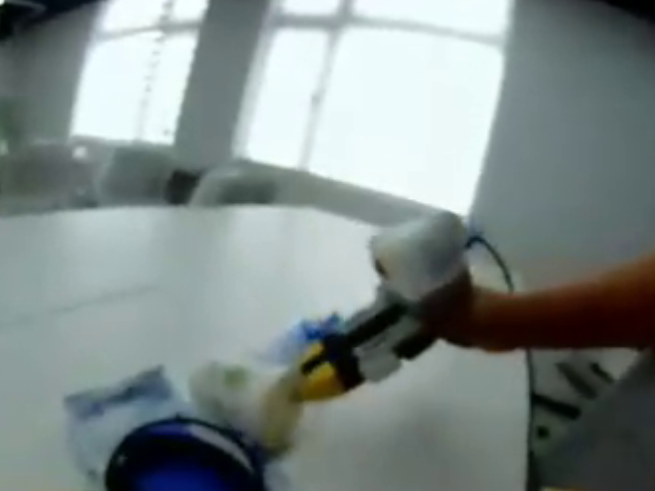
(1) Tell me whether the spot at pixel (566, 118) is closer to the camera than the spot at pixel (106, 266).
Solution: No
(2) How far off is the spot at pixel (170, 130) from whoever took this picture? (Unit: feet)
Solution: 11.1 ft
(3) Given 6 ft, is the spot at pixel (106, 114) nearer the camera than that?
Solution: No
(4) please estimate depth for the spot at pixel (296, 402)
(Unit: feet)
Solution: 1.1 ft
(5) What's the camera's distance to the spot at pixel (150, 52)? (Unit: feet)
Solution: 11.4 ft
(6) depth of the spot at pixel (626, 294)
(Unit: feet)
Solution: 1.0 ft
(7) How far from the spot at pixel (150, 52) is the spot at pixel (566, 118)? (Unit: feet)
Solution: 11.3 ft
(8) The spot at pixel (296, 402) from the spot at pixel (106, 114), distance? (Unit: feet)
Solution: 14.1 ft
